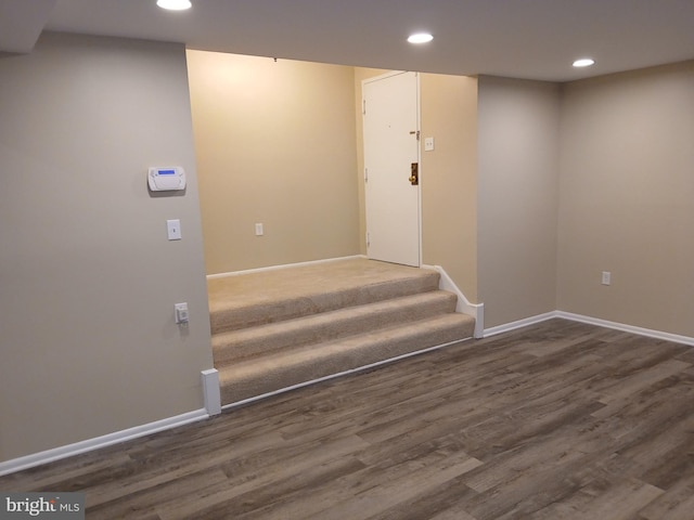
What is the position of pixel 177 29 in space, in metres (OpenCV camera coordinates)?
(-0.87, -1.19, 2.61)

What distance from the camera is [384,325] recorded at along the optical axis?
423 centimetres

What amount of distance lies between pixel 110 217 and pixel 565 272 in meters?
4.10

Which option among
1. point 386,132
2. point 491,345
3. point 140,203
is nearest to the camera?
point 140,203

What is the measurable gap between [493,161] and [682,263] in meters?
1.72

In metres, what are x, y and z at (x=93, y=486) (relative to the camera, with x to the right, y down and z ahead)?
(-1.24, 1.11, 2.49)

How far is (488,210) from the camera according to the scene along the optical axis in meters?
4.39

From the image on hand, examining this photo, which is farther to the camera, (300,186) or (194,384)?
(300,186)

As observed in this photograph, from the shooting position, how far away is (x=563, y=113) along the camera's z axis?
477cm

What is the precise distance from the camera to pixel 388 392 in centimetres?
346

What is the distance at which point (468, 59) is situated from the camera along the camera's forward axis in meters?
3.52

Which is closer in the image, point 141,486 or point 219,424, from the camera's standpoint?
point 141,486

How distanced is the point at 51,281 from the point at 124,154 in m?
0.78

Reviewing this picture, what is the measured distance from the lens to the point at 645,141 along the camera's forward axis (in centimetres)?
422

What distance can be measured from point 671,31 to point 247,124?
343 centimetres

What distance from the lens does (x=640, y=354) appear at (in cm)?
398

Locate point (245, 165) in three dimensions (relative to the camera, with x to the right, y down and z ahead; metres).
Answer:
(-0.98, -0.91, 4.88)

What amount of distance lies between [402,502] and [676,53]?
3.56 metres

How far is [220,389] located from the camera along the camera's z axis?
3225 mm

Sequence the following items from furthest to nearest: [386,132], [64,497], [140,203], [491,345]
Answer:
[386,132]
[491,345]
[140,203]
[64,497]

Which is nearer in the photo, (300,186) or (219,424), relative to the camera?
(219,424)

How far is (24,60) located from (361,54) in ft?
6.20

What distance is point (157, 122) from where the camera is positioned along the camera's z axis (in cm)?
288
